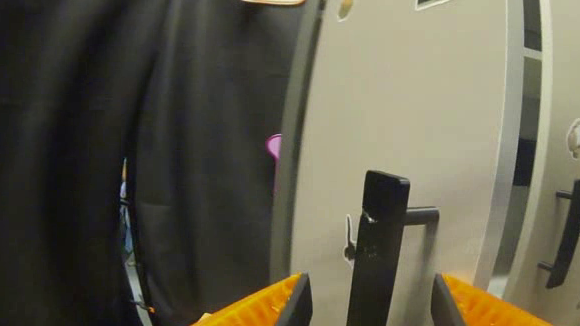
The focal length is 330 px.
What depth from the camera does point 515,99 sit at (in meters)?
0.100

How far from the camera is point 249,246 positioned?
71.8cm

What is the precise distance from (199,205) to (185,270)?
0.638ft

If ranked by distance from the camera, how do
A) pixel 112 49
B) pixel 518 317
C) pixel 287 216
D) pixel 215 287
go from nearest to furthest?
pixel 518 317 < pixel 287 216 < pixel 112 49 < pixel 215 287

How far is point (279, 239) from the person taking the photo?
1.052ft

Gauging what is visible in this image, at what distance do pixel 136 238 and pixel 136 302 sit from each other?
214mm

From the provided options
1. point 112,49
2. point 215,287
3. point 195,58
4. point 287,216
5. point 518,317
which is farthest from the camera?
point 215,287

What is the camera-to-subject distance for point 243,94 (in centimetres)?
65.0

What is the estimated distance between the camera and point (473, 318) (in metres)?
0.089

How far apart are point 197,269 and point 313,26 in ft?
2.215

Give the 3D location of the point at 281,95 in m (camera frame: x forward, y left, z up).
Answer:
(0.637, 0.021, 0.153)

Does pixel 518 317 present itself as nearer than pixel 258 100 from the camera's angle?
Yes

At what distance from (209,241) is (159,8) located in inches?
22.76

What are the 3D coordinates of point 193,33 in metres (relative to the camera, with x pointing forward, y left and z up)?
(0.622, 0.226, 0.304)

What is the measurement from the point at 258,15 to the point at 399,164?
1.918 feet

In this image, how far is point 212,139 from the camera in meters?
0.669

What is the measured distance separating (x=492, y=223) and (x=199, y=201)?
0.654 metres

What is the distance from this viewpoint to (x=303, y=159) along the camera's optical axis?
29.9 cm

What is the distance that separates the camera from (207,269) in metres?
0.733

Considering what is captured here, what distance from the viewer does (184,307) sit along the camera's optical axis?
0.725m

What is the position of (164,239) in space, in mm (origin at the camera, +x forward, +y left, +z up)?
(674, 294, -195)

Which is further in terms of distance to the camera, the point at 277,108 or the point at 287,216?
the point at 277,108
